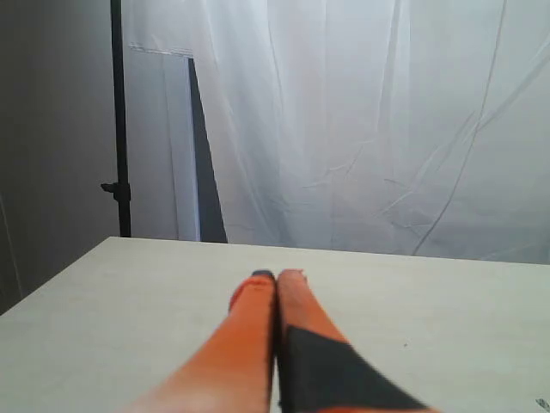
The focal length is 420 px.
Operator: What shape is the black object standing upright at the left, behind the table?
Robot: Long, thin and straight
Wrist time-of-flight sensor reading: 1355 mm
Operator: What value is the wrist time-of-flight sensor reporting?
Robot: The wrist time-of-flight sensor is reporting 1355 mm.
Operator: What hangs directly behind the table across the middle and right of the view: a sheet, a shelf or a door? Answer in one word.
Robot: Sheet
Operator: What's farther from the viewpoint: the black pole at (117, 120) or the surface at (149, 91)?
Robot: Of the two, the black pole at (117, 120) and the surface at (149, 91), the farther is the surface at (149, 91).
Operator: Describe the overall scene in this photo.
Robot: A pale, flat tabletop stretches out in front of an orange and dark grey gripper, with almost nothing on it. Behind it hangs a translucent whitish sheet, and a black upright pole stands to the left against a grey backdrop.
